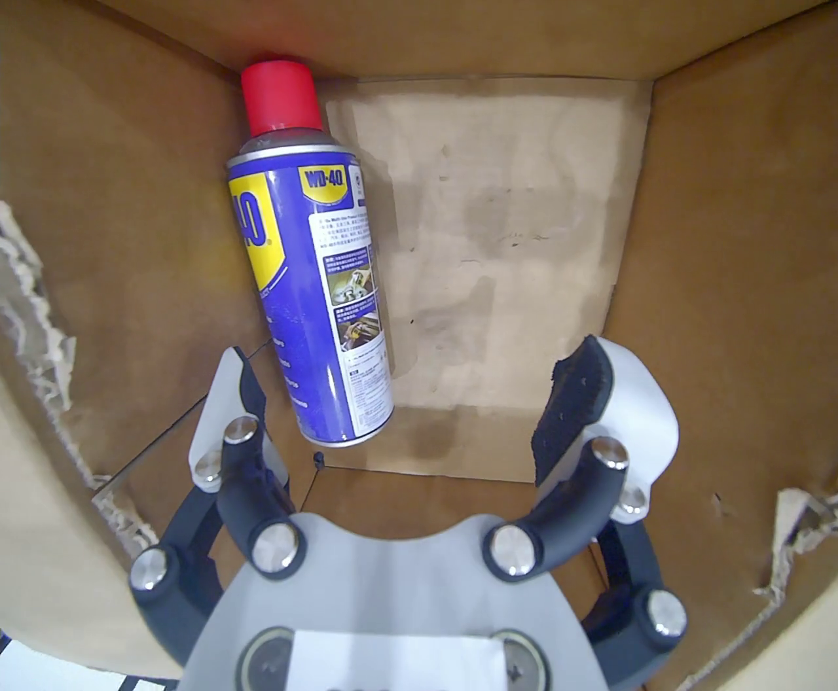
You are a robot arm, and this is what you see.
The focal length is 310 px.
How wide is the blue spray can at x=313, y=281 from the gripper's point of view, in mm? 58 millimetres.
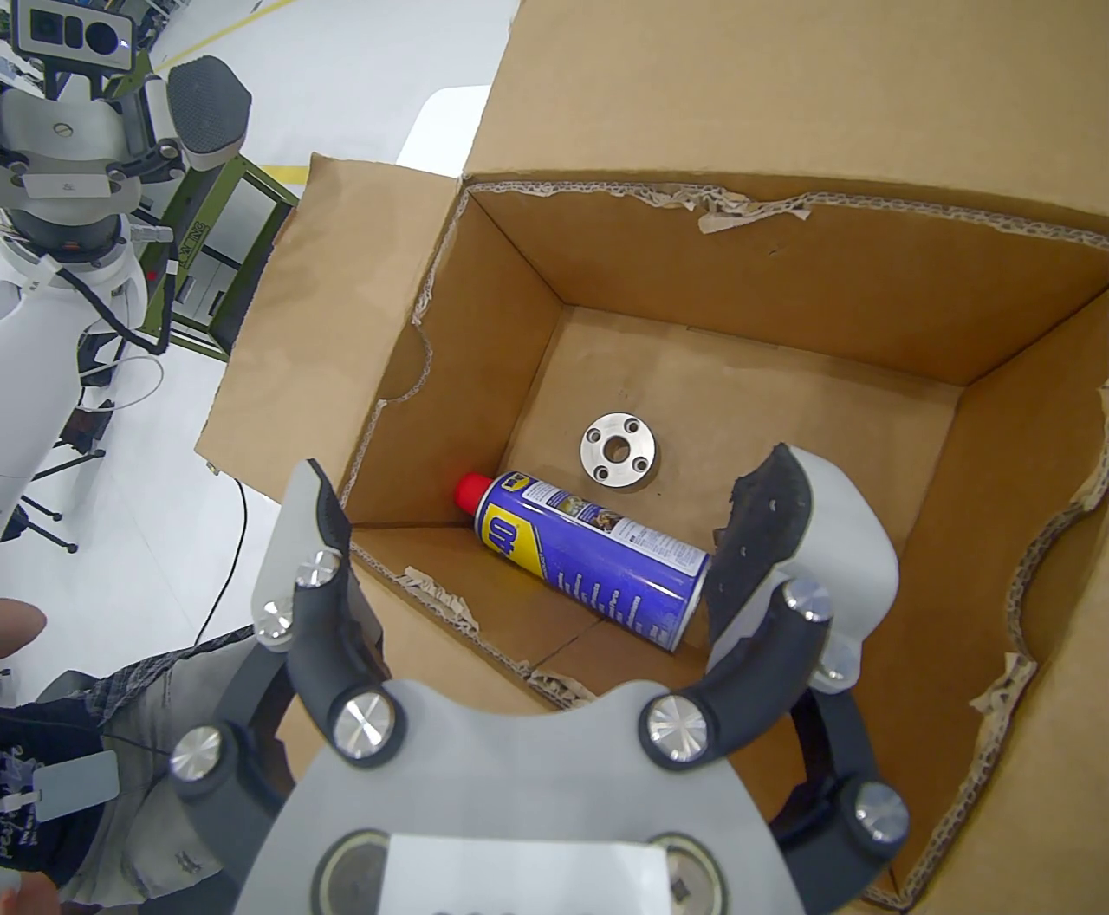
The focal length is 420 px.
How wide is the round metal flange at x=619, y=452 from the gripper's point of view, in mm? 60 millimetres.
